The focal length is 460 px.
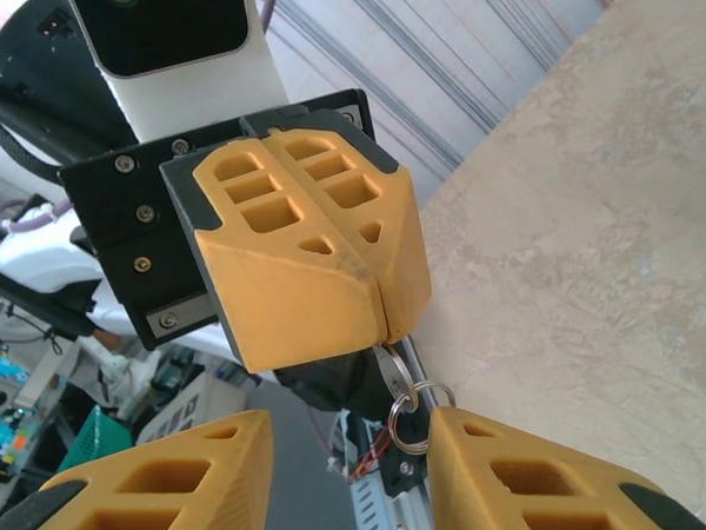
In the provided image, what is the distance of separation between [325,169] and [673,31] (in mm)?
521

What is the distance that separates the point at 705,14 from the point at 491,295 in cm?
33.4

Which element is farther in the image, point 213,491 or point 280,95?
point 280,95

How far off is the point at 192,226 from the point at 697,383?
325 mm

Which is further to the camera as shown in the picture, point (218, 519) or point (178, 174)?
point (178, 174)

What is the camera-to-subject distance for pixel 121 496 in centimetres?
6.1

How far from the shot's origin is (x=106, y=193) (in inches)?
5.01

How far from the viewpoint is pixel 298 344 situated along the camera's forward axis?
0.091m

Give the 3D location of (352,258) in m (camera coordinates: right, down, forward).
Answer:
(0.000, -0.001, 0.083)

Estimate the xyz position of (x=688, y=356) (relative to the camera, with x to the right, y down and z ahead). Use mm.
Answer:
(219, 60, 297)

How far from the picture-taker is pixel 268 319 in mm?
91

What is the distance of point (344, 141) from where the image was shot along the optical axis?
0.116 m

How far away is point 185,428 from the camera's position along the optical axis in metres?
0.732

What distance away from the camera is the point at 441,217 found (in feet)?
2.020

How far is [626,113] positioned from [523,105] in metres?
0.170

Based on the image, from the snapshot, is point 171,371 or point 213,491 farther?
point 171,371

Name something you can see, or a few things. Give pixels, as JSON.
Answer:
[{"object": "small metal key", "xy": [388, 366]}]

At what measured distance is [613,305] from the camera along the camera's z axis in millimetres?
356
